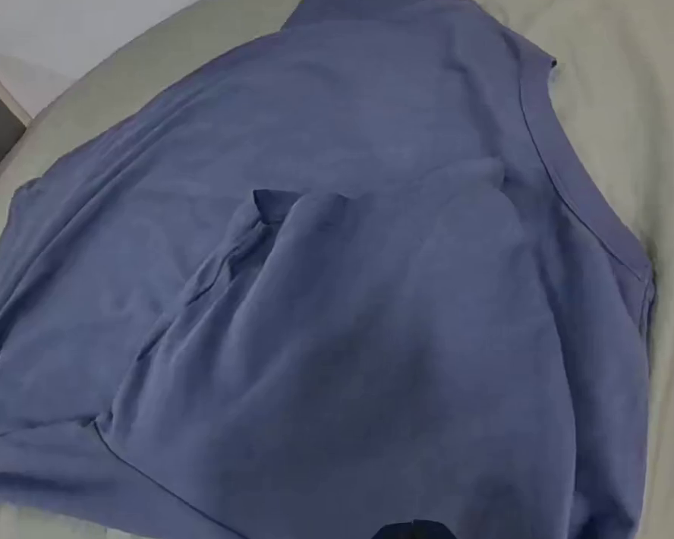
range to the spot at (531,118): 0.231 metres
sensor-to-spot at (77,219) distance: 0.391 metres
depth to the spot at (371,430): 0.165 metres
